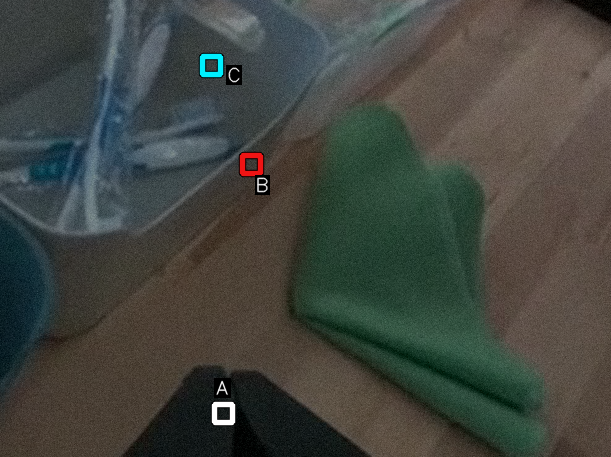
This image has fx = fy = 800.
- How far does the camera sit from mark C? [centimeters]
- Around 43.0 cm.
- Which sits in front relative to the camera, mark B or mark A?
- Mark A.
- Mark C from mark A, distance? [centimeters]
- Around 36.1 cm.
